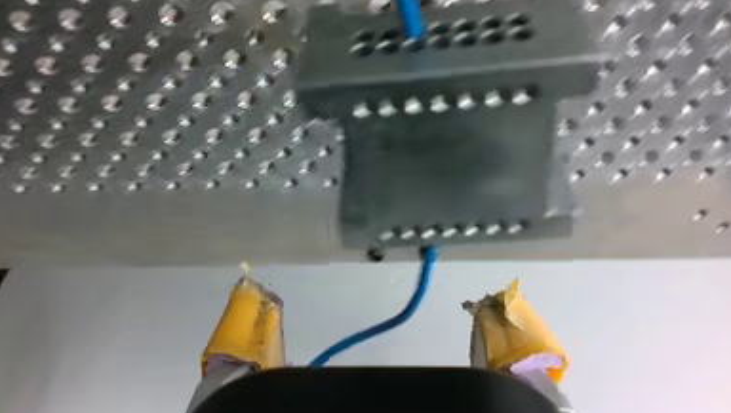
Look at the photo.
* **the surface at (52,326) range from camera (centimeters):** 83
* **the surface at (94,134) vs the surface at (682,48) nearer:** surface at (682,48)
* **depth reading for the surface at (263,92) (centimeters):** 25
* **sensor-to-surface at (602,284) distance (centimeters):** 87
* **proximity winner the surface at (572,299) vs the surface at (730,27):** surface at (730,27)
